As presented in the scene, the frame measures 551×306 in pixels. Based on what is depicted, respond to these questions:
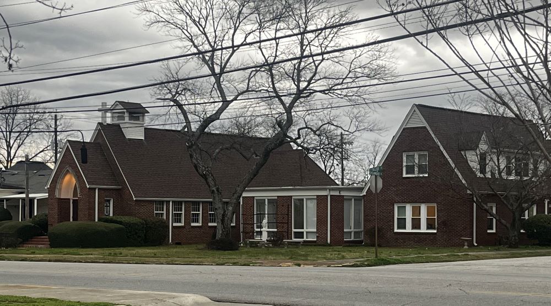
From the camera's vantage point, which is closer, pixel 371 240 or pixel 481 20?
pixel 481 20

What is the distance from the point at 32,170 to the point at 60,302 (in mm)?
66716

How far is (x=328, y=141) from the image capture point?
114 feet

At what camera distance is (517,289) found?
51.7 feet

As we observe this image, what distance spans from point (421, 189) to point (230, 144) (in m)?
11.2

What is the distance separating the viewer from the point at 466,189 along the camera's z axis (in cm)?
3756

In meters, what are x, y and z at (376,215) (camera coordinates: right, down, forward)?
(3.67, 2.26, 26.31)

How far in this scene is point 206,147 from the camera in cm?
5216

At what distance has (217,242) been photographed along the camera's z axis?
35.2 meters

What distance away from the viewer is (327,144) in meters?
34.8

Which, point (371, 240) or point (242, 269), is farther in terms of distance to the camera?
point (371, 240)

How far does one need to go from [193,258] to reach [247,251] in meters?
5.30

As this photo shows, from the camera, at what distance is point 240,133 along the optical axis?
36.2m

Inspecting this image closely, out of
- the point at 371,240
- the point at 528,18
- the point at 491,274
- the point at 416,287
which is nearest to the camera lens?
the point at 528,18

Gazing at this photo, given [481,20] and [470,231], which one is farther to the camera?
[470,231]

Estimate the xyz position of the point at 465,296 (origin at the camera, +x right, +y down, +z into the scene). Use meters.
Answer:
(3.81, 2.88, 14.55)

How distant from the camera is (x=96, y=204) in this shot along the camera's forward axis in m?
43.2

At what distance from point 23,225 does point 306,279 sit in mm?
28898

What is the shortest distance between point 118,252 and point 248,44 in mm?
16563

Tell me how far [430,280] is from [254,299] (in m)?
4.96

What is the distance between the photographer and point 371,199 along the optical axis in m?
42.1

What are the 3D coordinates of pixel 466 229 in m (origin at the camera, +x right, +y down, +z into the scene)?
(10.08, 4.03, 38.16)

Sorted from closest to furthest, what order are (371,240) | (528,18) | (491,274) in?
(528,18), (491,274), (371,240)
